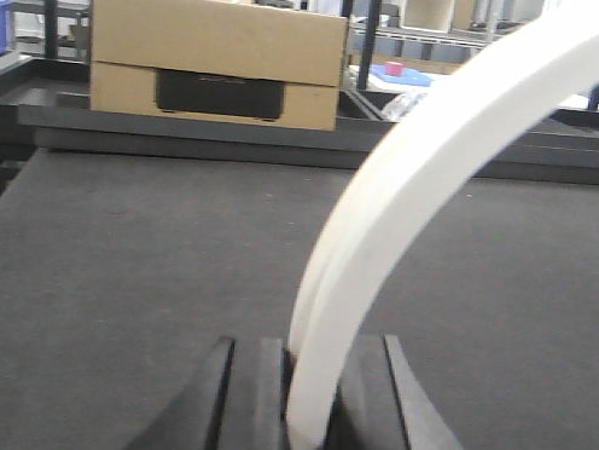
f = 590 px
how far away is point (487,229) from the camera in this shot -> 95.0 centimetres
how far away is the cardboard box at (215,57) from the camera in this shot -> 101.1 centimetres
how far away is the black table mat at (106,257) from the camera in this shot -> 72.5 centimetres
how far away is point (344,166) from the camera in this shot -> 111.6 centimetres
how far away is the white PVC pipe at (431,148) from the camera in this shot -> 8.3 centimetres
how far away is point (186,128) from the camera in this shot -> 102.5 centimetres
